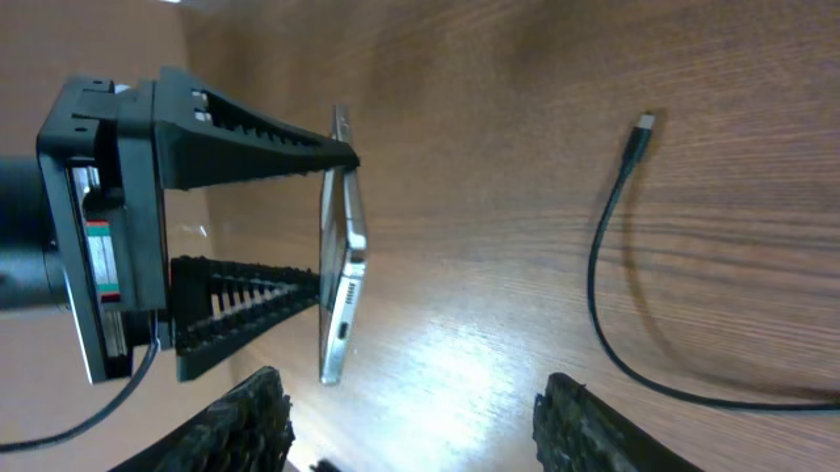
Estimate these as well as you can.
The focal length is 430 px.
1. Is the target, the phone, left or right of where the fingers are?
For the phone, it's left.
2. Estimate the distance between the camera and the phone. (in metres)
Its depth is about 0.152 meters.
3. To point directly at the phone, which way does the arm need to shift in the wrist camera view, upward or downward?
Should be up.
